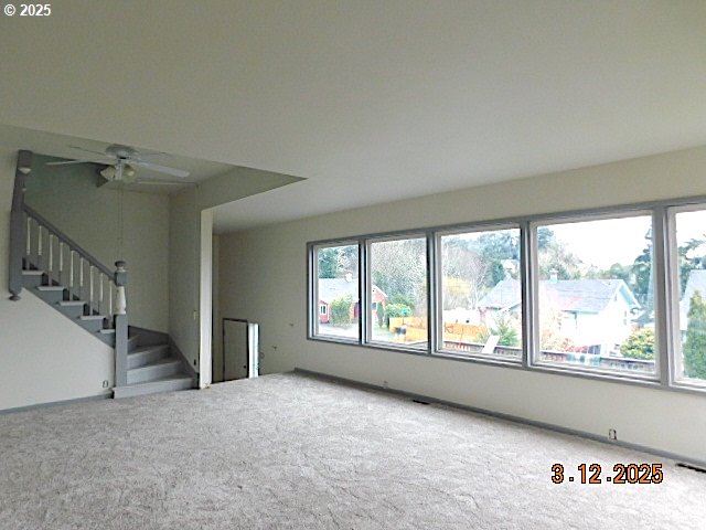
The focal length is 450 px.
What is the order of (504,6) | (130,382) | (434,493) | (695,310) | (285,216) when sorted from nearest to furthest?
(504,6) < (434,493) < (695,310) < (130,382) < (285,216)

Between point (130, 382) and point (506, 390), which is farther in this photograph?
point (130, 382)

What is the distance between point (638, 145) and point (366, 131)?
217 centimetres

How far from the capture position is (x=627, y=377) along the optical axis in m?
3.97

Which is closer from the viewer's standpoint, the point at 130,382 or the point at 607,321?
the point at 607,321

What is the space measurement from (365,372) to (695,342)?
150 inches

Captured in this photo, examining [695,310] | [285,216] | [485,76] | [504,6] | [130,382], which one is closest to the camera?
[504,6]

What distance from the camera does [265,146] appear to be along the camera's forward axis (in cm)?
361

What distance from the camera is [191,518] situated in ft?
9.04

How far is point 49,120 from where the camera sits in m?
2.93

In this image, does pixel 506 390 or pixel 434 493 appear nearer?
pixel 434 493

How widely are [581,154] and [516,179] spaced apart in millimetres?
927

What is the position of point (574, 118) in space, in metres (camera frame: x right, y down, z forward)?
(1.48, -0.98, 3.01)

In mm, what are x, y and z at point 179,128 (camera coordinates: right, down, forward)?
(-1222, -958, 3166)

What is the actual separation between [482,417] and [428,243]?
2.10 m

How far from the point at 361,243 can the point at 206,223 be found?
226 centimetres

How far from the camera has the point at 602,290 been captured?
422 centimetres

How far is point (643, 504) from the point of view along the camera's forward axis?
9.59ft

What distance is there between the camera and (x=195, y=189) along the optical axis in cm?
670

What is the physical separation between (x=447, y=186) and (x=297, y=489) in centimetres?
344

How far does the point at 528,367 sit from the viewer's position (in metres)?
4.57

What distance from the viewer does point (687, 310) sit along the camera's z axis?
3.71 metres

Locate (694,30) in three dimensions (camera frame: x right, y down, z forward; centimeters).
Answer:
(149, -102, 197)
